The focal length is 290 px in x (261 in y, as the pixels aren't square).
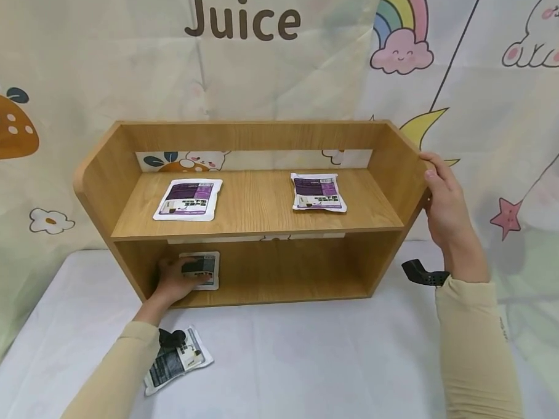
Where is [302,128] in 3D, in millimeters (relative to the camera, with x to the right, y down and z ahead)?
(42, -168, 536)

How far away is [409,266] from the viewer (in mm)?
431

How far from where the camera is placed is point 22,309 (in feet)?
1.93

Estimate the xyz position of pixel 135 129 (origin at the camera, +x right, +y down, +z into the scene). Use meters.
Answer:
(-0.256, -0.158, 0.504)

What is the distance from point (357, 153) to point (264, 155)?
20.1 centimetres

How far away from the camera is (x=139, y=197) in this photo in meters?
0.52

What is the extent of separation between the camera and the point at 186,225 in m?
0.47

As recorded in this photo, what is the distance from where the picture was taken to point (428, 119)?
1.764ft

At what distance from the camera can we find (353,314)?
2.056 feet

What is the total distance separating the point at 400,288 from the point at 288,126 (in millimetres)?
487

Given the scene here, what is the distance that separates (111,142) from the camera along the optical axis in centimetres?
45.3

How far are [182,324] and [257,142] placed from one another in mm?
435

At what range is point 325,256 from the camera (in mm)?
732

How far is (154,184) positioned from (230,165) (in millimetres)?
154

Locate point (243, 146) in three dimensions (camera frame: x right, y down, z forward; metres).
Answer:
(-0.070, -0.134, 0.551)

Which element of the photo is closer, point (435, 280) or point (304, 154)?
point (435, 280)

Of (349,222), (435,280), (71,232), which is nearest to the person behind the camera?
(435,280)

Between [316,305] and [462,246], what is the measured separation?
0.35m

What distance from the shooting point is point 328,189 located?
0.55m

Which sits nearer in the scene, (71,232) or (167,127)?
(167,127)

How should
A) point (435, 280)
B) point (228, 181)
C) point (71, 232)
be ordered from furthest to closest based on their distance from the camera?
point (71, 232) → point (228, 181) → point (435, 280)

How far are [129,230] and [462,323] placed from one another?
0.50m

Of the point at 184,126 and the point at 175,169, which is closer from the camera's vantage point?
the point at 184,126
